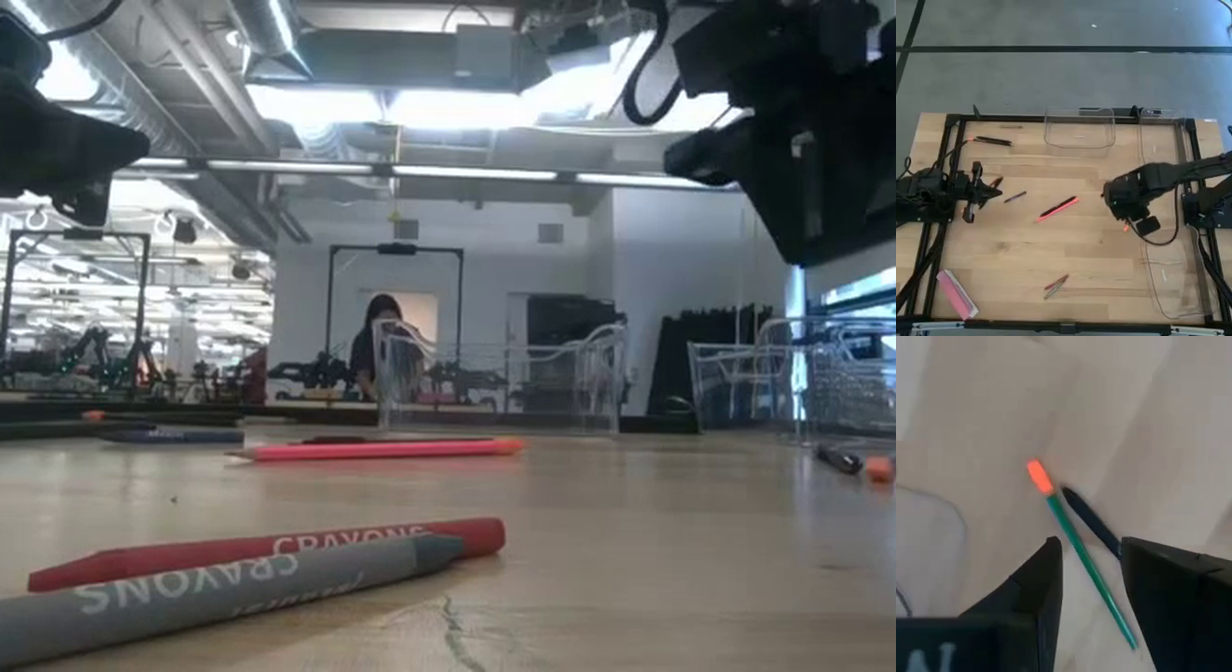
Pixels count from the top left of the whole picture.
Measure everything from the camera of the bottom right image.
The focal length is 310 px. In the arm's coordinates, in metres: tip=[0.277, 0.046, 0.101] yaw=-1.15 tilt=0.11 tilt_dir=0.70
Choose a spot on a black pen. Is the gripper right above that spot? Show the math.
Black pen: pixel (1089, 523)
Spot straight below the gripper: (1081, 487)
Offset right in the picture ≈ 0.006 m
Offset up in the picture ≈ -0.026 m
Picture right, in the arm's axes = (cos(yaw), sin(yaw)) = (cos(-1.15), sin(-1.15)) = (0.408, -0.913)
Picture up, in the arm's axes = (-sin(yaw), cos(yaw)) = (0.913, 0.408)
Move = offset right × picture right + offset up × picture up = 0.006 × (0.408, -0.913) + (-0.026) × (0.913, 0.408) = (-0.021, -0.016) m
New position = tip + move = (0.277, 0.046) + (-0.021, -0.016) = (0.256, 0.030) m
Length of the move = √((-0.021)² + (-0.016)²) = 0.026 m
Lined up (within 0.02 m)? 0.026 ≥ 0.02, so no
